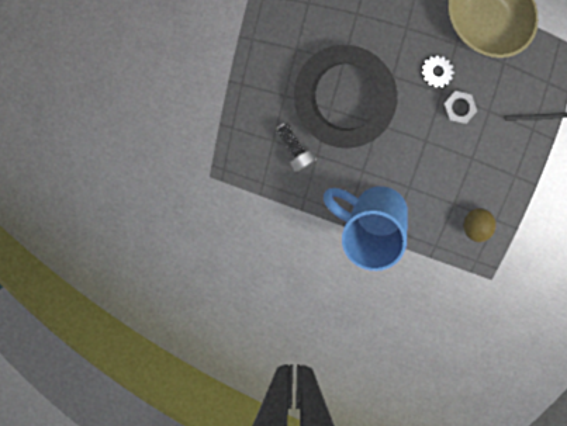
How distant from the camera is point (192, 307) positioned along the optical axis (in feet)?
1.954

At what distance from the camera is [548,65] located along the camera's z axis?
30.7cm

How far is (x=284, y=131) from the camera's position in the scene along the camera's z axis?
0.416 m

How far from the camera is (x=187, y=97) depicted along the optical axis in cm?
46.8

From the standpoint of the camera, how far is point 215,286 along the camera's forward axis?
560 millimetres

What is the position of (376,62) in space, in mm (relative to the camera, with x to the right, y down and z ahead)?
(98, -159, 354)

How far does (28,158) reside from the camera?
635mm

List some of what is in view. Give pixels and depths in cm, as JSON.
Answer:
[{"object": "bolt", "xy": [297, 149], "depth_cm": 41.9}, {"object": "bowl", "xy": [493, 11], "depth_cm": 30.7}, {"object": "gear", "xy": [432, 78], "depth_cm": 35.4}, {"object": "mug", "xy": [372, 231], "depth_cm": 44.0}, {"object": "nut", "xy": [469, 111], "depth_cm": 34.4}, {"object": "ball", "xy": [479, 225], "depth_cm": 36.0}]

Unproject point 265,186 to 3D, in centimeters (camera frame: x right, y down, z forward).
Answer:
(-2.4, -3.5, 47.2)

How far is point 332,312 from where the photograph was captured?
506mm

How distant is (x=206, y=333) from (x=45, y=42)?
0.616m

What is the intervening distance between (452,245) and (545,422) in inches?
19.37

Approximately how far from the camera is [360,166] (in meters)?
0.422
